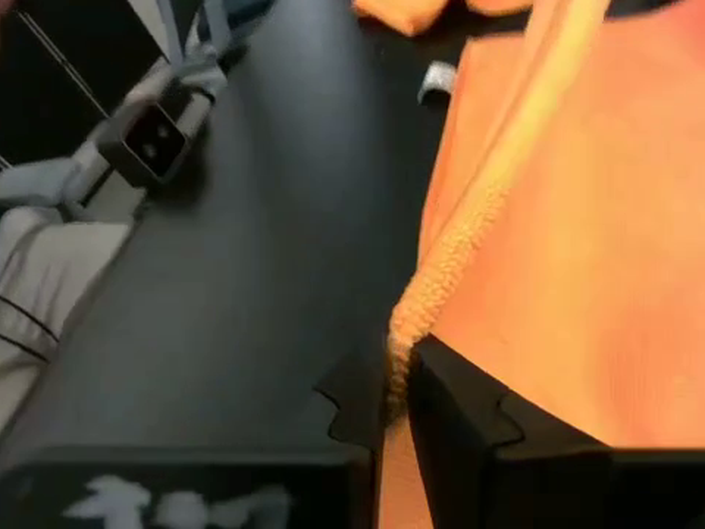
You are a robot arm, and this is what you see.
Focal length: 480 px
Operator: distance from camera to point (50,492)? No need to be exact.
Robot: 3 centimetres.
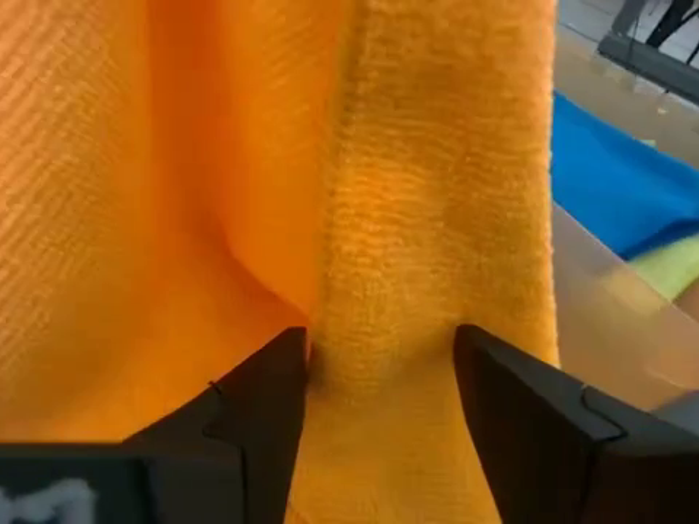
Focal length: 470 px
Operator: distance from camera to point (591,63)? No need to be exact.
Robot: 31 centimetres.
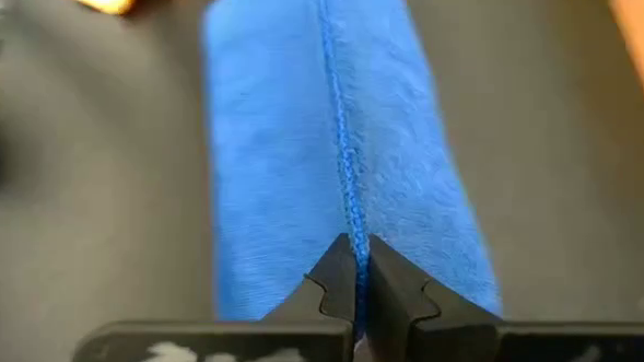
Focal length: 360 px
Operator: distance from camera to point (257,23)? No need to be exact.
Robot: 28 centimetres.
